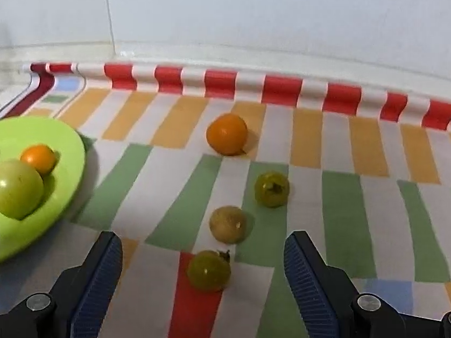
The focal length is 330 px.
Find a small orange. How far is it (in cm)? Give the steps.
Pixel: (226, 133)
Edge pixels: (219, 153), (235, 114)
Apparent span = sqrt((235 - 219)**2 + (153 - 114)**2) = 42 px
Physical span ~ 3.9 cm
Depth = focal length * physical span / apparent span = 330 * 3.9 / 42 = 30.6 cm
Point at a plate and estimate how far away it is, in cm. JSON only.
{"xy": [8, 138], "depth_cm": 34.1}
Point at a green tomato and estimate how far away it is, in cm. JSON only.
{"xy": [14, 181], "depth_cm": 23.5}
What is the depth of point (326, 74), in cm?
37.1
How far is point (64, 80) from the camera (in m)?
0.456
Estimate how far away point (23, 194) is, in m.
0.237
